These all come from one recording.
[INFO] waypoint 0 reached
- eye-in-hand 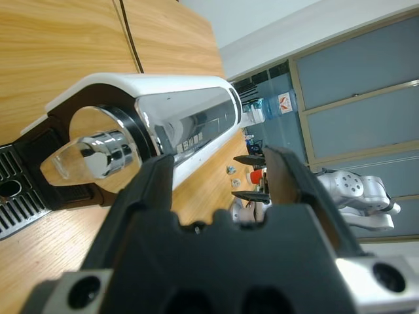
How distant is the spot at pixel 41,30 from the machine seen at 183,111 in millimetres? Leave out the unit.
283
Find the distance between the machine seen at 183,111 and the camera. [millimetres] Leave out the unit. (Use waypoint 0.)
152
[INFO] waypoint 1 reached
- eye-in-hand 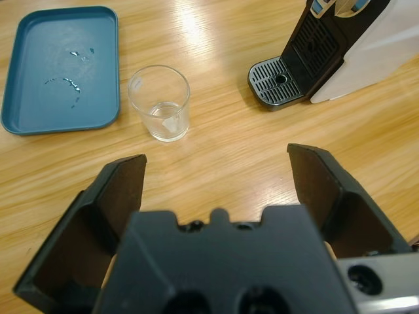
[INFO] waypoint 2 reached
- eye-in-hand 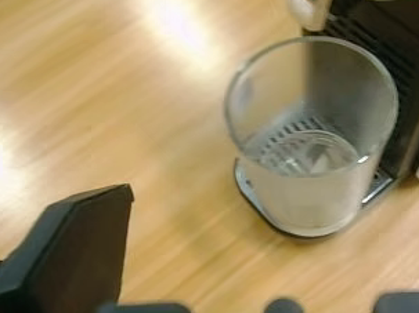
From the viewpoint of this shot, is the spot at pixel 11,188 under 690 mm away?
yes
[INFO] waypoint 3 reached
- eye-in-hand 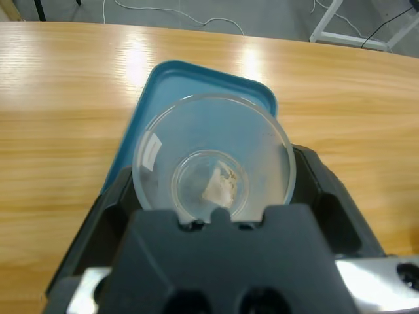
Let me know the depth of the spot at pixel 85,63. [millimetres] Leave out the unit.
252
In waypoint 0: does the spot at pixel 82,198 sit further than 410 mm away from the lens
no
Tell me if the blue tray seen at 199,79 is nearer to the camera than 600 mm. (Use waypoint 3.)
yes
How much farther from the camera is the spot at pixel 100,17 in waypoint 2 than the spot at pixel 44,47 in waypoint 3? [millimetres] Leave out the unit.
146
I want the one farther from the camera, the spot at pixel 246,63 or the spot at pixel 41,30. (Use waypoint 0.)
spot at pixel 246,63
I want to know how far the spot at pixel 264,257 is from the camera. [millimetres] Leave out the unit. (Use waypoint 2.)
252
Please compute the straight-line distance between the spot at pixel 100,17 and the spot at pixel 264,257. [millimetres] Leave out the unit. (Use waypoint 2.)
265
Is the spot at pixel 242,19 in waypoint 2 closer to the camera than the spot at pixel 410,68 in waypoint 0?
yes
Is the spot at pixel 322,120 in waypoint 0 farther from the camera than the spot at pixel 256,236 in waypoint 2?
yes
